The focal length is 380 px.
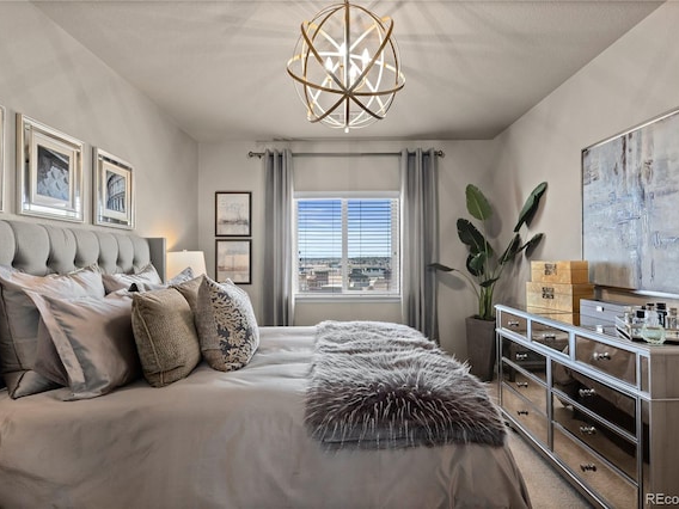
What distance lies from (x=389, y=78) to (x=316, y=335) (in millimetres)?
1882

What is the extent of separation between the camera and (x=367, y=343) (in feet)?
6.48

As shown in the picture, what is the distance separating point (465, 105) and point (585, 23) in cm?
117

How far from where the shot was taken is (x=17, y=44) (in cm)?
187

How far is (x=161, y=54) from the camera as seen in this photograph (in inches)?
96.6

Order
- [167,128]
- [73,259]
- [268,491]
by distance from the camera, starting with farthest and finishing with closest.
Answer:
[167,128], [73,259], [268,491]

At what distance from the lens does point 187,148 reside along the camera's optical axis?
12.9ft

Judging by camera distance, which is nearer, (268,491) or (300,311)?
(268,491)

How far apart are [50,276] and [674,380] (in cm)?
257

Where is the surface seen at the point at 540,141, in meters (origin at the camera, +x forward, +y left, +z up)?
(3.25, -1.73, 0.97)

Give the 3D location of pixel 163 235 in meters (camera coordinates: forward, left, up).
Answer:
(3.40, 1.58, 0.16)

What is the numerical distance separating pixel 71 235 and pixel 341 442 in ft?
5.98

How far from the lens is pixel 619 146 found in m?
2.31

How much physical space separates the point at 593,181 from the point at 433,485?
2340 millimetres

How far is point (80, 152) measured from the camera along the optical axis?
2308 mm

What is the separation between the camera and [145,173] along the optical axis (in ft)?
10.1

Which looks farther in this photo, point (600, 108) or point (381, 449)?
point (600, 108)

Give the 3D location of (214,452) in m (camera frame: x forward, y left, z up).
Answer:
(1.21, 0.40, -0.63)

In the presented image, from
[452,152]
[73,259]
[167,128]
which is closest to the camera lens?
[73,259]

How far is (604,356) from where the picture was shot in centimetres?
172

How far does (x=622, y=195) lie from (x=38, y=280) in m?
3.06

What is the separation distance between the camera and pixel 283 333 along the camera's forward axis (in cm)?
238

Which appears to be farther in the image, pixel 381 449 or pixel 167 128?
pixel 167 128
